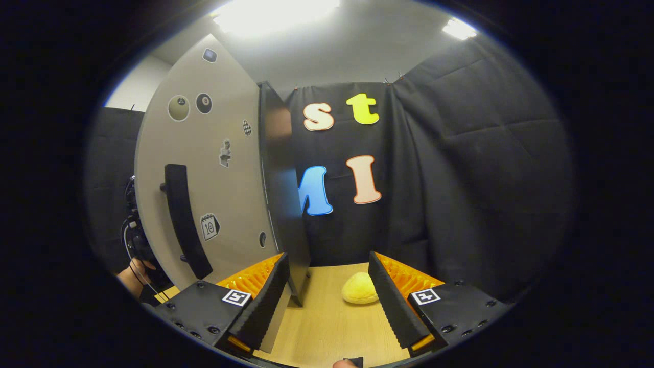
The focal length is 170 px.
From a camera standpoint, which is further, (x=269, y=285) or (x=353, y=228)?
(x=353, y=228)

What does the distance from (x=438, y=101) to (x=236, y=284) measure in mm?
1046

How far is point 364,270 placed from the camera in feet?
2.451

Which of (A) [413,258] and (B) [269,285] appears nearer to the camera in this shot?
(B) [269,285]

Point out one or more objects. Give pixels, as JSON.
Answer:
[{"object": "light wooden tabletop", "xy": [327, 327]}]

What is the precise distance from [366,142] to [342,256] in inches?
32.16

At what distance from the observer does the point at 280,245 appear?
0.459m

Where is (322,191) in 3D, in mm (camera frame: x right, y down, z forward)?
(-32, 22, 942)

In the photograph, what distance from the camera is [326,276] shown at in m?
0.733

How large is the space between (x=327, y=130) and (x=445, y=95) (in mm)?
770

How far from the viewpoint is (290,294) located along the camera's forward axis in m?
0.443

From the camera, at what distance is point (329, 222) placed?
0.930 m

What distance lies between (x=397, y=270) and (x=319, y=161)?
909 mm

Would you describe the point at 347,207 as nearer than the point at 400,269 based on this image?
No

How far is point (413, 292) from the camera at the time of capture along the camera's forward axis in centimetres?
6.5

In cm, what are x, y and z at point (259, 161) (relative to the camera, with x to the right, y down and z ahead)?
(-20.1, -8.9, 44.2)

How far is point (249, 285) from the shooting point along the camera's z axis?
0.260ft

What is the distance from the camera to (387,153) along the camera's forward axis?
96.8 cm
